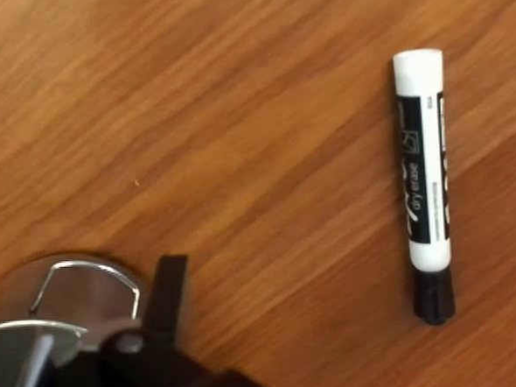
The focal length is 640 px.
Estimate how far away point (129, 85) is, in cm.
26.4
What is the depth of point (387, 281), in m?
0.298
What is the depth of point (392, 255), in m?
0.294
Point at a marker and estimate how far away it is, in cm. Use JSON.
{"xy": [419, 74], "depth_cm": 25.4}
